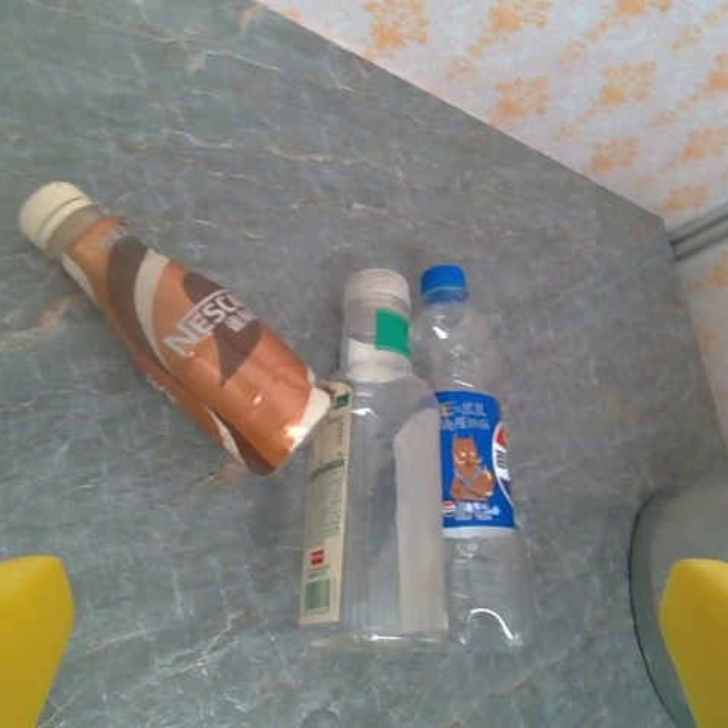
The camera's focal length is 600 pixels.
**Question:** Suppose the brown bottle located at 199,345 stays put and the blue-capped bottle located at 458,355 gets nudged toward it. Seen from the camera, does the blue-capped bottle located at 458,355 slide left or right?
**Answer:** Left

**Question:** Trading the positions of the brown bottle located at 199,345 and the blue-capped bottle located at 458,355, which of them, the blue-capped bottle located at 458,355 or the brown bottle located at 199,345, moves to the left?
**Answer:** The blue-capped bottle

